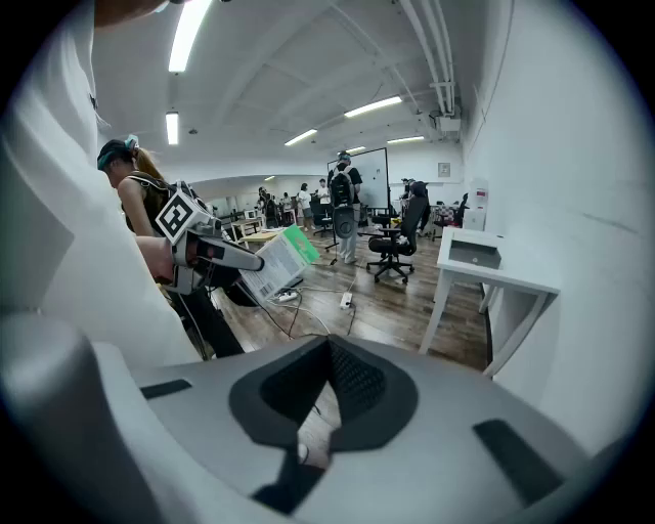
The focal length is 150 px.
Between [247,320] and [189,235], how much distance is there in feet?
5.098

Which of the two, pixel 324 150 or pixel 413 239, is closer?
pixel 413 239

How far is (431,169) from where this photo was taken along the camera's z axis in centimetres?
450.5

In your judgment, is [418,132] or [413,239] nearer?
[413,239]

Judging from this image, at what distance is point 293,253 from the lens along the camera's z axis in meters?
0.243

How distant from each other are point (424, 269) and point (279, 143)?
5.535 meters

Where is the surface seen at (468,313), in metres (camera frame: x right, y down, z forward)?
(1.340, 0.510, 1.152)

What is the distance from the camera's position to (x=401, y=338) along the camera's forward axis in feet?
3.613

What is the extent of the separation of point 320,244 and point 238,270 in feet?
10.993

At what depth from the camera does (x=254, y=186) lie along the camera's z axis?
460.0 centimetres

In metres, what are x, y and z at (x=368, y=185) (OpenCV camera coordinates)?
(0.619, -1.171, 2.233)

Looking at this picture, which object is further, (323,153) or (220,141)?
(323,153)

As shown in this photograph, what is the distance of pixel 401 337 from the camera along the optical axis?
3.643 ft

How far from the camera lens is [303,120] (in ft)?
11.242

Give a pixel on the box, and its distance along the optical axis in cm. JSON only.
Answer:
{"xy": [278, 265], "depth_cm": 24.3}

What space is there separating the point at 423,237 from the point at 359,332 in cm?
315.1

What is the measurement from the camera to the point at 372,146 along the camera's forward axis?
5.015 metres

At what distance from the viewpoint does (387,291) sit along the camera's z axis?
169.3 centimetres
